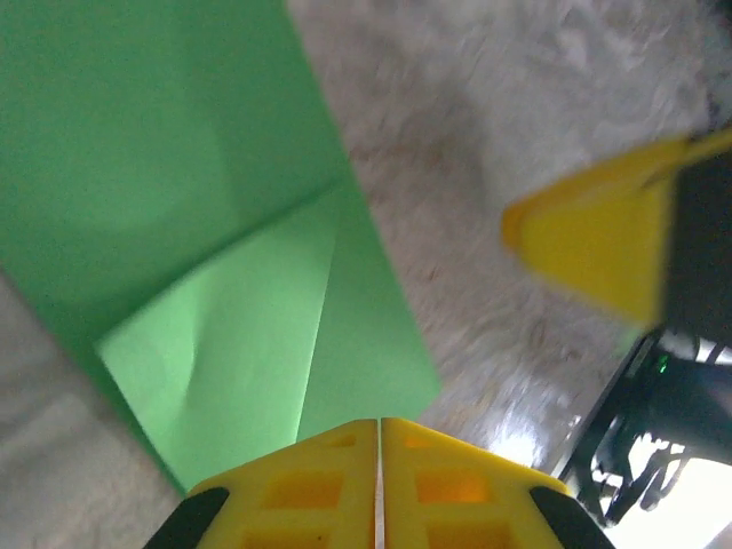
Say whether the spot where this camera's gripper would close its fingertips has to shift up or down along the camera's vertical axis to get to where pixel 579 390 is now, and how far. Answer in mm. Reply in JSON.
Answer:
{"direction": "down", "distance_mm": 35}

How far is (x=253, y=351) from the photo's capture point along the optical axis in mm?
135

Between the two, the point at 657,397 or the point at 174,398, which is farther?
the point at 657,397

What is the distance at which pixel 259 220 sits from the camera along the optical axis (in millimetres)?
135

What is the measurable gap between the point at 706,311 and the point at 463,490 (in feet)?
0.233

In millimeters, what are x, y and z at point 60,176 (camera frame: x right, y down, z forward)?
(-72, -23, 103)

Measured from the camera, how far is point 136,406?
0.115 meters

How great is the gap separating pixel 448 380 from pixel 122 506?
0.413 ft

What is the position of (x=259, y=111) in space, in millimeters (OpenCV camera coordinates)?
(-34, -49, 133)

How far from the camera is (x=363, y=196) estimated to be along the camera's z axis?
0.523 ft

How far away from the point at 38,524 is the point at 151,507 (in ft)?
0.080

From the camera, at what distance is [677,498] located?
39.3cm

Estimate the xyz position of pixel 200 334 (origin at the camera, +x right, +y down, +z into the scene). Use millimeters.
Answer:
(-48, 17, 125)

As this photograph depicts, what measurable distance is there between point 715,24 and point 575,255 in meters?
0.472

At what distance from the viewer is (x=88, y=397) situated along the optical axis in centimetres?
10.8

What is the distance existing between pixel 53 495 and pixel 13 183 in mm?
73

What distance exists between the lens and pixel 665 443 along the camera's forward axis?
0.305 meters

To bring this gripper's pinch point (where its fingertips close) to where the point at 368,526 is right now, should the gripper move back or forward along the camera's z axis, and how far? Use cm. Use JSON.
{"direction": "back", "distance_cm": 3.7}

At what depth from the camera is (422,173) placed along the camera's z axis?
0.583 ft

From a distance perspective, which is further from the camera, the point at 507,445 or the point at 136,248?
the point at 507,445

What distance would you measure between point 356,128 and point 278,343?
78mm

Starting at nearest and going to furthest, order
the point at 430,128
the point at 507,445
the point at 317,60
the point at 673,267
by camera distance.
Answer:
the point at 673,267
the point at 317,60
the point at 430,128
the point at 507,445

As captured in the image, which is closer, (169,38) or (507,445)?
(169,38)

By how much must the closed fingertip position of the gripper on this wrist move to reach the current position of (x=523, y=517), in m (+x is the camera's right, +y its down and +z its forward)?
(0.018, -0.004, -0.036)

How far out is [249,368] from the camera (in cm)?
13.5

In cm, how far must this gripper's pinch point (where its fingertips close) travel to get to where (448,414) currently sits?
10.9

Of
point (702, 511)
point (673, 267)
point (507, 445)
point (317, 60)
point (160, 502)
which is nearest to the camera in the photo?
point (673, 267)
